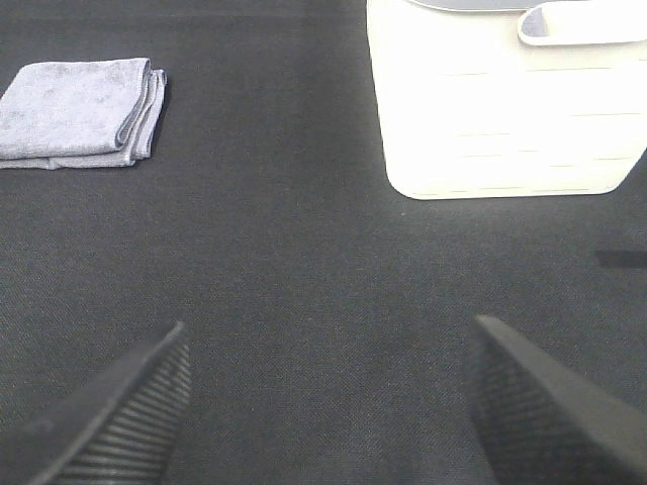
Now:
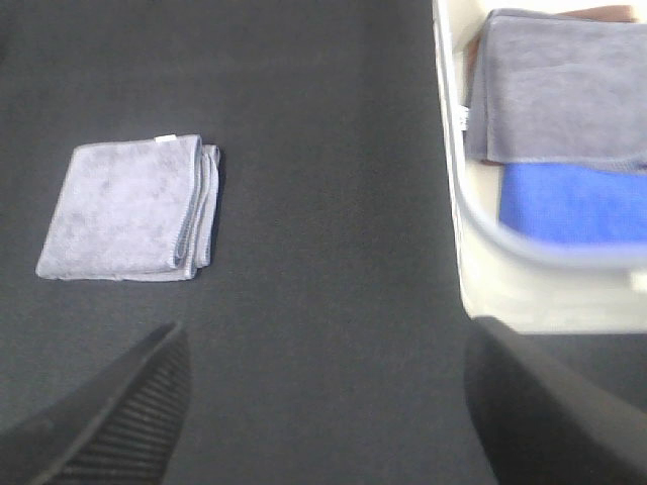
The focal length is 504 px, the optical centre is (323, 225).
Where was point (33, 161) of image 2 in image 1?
out of view
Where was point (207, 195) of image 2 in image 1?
[152, 104]
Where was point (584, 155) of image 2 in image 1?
hidden
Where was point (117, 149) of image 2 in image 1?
[66, 66]
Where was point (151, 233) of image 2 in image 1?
[92, 126]
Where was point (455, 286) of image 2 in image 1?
[382, 174]
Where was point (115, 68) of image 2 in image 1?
[70, 19]
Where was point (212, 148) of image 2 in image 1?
[160, 71]
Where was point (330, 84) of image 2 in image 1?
[273, 39]
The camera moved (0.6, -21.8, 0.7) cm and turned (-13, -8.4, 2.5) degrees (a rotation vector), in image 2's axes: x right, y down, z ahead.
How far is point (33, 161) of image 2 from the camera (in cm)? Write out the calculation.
Same point in image 1: out of view, so can't triangulate
Estimated depth ≈ 59.7 cm
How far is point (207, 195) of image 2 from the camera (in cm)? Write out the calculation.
Same point in image 1: (152, 104)
Lens distortion: small
Corrected for the turn = (152, 104) rotated by (13, 8.4, -2.5) degrees = (213, -12)
Shift in y = -12 − 195 = -207 px
Pixels from centre = -12 − 225 = -237 px
Depth = (focal length × move down − pixels from centre × move ahead) / shift = (504 × (-21.8) − (-237) × 0.7) / (-207) = (-10987.2 − (-165.9)) / (-207) = -10821.3 / (-207) = 52.3 cm
